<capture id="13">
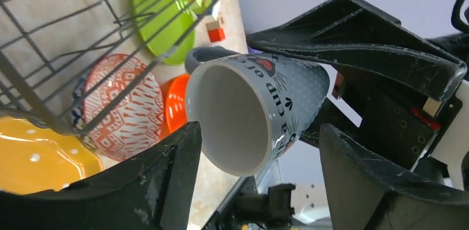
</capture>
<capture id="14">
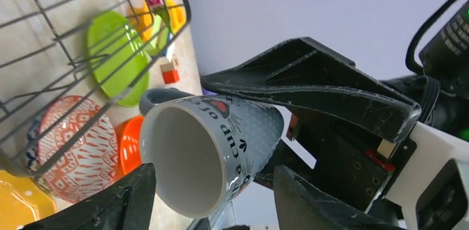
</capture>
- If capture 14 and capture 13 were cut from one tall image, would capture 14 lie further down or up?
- Up.
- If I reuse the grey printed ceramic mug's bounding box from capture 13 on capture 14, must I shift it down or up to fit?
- Down.
